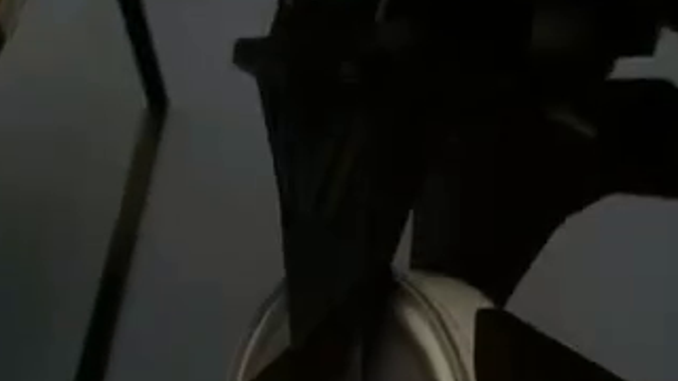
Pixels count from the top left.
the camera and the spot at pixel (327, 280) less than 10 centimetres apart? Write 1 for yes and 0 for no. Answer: 0
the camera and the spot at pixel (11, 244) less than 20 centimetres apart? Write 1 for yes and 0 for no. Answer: 0
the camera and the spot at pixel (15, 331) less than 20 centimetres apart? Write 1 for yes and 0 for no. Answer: 0
